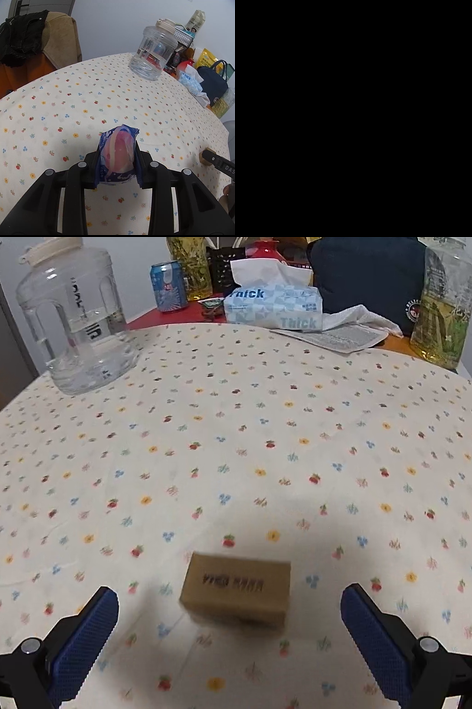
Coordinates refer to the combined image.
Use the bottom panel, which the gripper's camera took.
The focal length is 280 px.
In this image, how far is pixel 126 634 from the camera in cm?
12.4

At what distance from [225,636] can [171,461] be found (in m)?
0.129

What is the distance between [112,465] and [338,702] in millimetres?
220

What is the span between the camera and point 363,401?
243mm

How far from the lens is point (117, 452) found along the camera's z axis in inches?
8.63

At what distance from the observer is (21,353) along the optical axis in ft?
3.968

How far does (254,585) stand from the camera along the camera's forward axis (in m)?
0.110

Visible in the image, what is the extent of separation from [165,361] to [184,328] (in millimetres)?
100

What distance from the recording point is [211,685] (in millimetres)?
106

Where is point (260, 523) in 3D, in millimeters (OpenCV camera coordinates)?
(15, 30, 165)

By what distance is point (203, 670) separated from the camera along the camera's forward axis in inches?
4.39

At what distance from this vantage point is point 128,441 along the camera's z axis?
8.95 inches

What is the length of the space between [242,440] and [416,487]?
0.446ft

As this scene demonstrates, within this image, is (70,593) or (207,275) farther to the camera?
(207,275)

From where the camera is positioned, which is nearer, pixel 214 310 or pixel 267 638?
pixel 267 638

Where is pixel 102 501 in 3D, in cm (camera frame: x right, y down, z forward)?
(-9.6, 1.9, 18.6)

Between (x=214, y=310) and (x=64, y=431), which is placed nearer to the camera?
(x=64, y=431)
